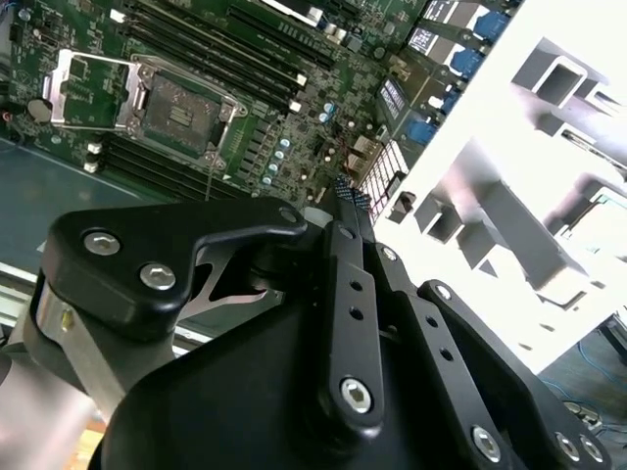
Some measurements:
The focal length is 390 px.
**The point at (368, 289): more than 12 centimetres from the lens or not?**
no

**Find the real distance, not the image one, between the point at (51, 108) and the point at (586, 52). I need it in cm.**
45.6 centimetres

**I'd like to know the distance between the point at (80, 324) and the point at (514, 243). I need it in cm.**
33.0 centimetres

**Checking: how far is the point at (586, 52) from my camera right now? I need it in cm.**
31.5 centimetres

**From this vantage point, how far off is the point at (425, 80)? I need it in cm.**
21.9 centimetres

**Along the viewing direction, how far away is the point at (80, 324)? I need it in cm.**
7.1 centimetres

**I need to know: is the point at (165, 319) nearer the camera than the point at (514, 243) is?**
yes

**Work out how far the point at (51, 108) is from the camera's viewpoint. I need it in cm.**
33.8 centimetres

